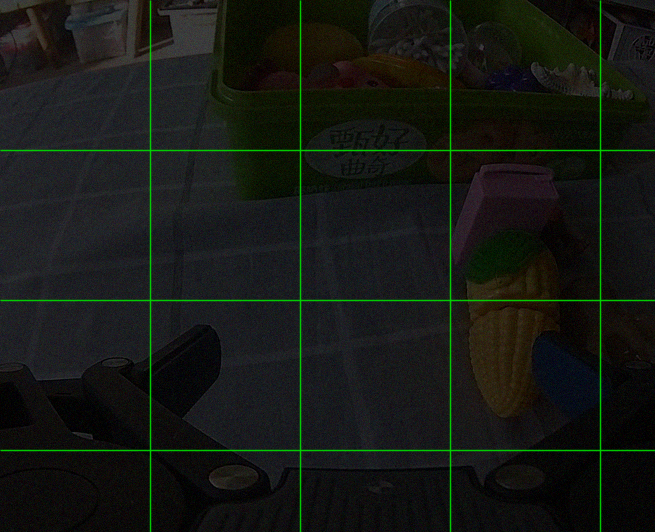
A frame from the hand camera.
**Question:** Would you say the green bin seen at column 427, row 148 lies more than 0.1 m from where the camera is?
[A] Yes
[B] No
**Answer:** A

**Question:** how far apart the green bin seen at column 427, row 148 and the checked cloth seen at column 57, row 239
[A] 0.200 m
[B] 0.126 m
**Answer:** A

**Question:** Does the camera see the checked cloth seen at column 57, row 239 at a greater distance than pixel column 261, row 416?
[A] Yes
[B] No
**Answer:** A

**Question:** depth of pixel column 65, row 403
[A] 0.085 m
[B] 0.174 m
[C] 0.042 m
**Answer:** A

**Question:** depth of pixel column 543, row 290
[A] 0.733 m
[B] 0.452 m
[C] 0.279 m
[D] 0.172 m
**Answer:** D

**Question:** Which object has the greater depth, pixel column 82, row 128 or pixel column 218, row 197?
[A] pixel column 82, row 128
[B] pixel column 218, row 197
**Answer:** A

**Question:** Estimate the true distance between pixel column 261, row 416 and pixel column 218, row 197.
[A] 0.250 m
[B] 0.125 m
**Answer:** B

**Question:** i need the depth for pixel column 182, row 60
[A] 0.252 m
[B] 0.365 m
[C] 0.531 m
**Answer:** B

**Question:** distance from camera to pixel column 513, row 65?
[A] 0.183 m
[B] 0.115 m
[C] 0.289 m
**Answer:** C

